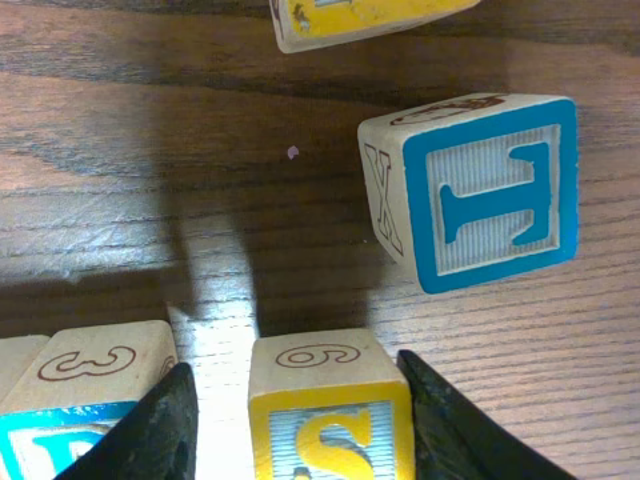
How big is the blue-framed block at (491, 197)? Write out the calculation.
True size ≈ 3.0 cm
Edges: (410, 217), (576, 177)
Size in the image = sqrt((576 - 410)^2 + (217 - 177)^2) = 171 px
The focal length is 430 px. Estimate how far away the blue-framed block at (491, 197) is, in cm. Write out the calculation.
Depth = focal length * true size / size in the image = 430 * 3.0 / 171 = 7.5 cm
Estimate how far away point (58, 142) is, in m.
0.094
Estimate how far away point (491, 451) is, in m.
0.057
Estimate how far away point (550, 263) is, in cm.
7.9
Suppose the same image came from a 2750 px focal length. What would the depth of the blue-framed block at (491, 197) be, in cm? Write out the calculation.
Depth = focal length * true size / size in the image = 2750 * 3.0 / 171 = 48.2 cm
